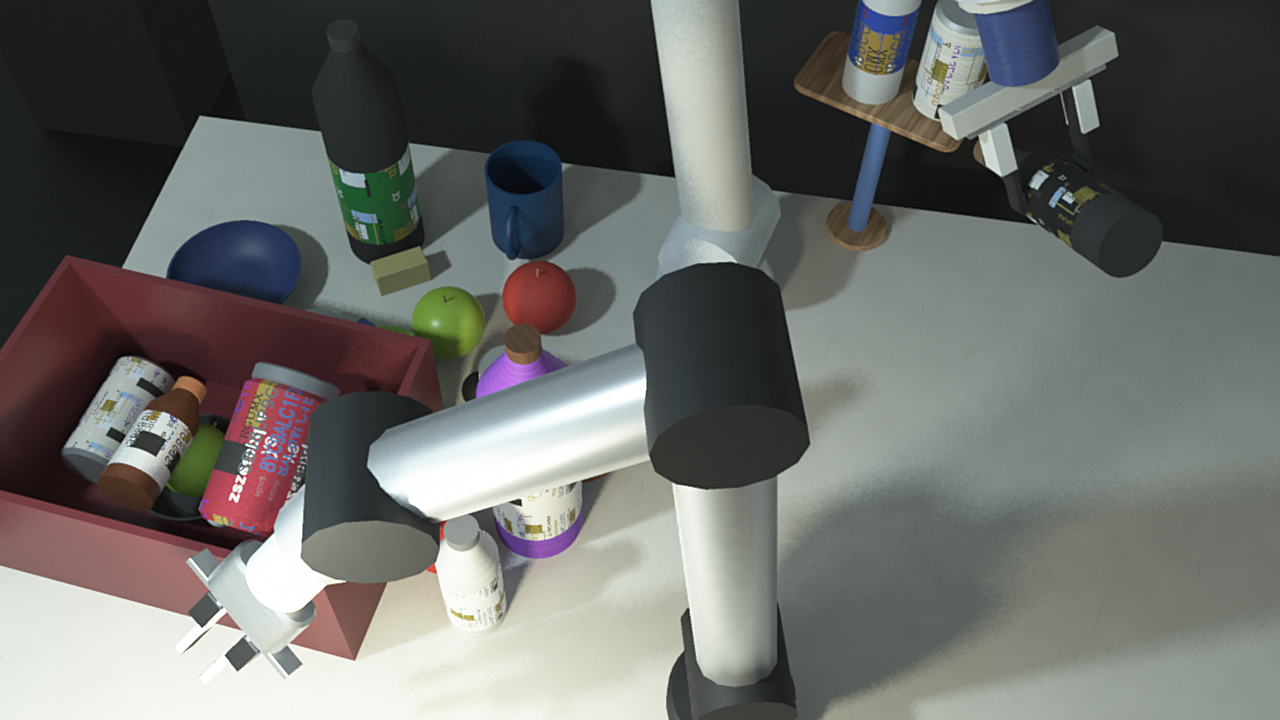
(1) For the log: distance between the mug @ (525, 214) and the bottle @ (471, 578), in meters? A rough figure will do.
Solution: The vector from the mug @ (525, 214) to the bottle @ (471, 578) has a length of 0.5 m.
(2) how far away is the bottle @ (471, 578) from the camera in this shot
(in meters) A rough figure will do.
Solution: The bottle @ (471, 578) lies at roughly 1.1 m from the camera.
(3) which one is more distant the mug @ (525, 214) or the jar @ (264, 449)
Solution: Of the two, the mug @ (525, 214) and the jar @ (264, 449), the farther is the mug.
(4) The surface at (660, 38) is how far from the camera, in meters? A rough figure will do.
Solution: The surface at (660, 38) lies at roughly 1.1 m from the camera.
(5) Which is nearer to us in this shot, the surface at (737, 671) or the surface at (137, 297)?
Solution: When the surface at (737, 671) and the surface at (137, 297) are compared by distance to the camera, the closer is the surface at (737, 671).
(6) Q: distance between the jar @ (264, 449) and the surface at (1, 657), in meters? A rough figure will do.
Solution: The distance of the jar @ (264, 449) from the surface at (1, 657) is about 0.3 m.
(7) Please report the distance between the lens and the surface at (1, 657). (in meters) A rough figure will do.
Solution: The camera sees the surface at (1, 657) at a depth of 1.2 m.
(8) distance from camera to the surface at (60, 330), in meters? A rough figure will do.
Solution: By my estimate, the surface at (60, 330) is 1.2 m from the camera.
